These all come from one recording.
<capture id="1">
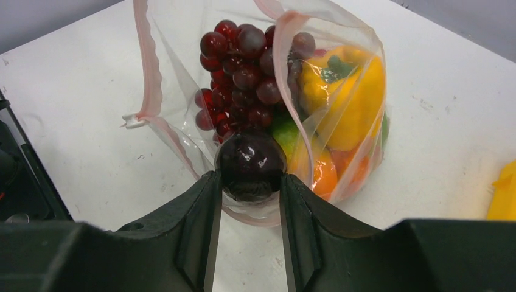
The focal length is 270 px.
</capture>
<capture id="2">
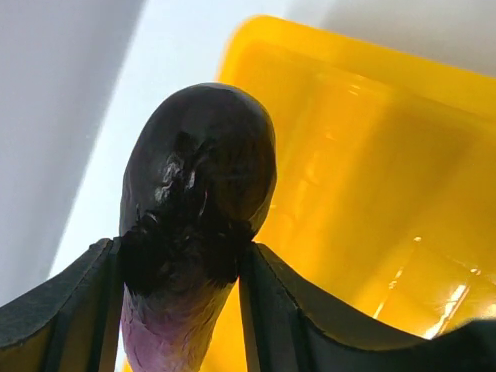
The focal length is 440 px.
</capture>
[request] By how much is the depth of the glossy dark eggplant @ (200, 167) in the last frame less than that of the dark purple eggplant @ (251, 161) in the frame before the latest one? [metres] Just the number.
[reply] 0.023
